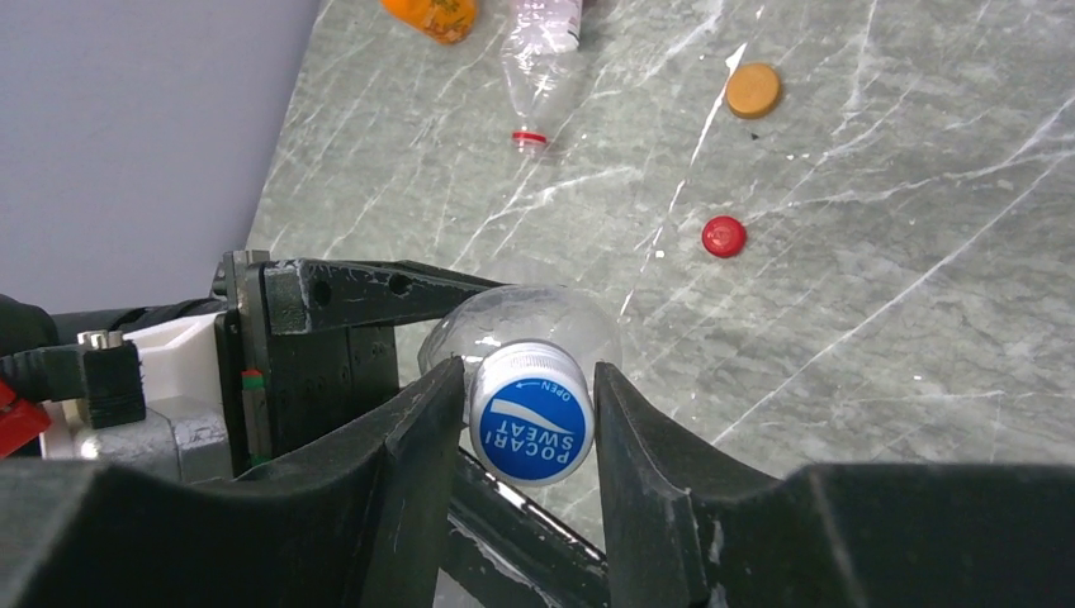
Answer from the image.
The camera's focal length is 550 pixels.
(1) Cutting a taut straight cable from the camera to each object, which object, the orange round plastic cap located at (752, 94) or the small pale translucent plastic bottle located at (491, 332), gets the shorter cable?
Solution: the small pale translucent plastic bottle
(2) If the orange round plastic cap located at (752, 94) tows the small pale translucent plastic bottle located at (491, 332) behind it, which way is the pair heading in the image, right or left?
Solution: right
(3) Which side of centre, right or left, is the only one the red cap located at (721, 233) is present in?
Solution: right
(4) Interpolating halfway from the red cap located at (721, 233) toward the small pale translucent plastic bottle located at (491, 332), is the new point to the left or right of where you started?
Solution: left
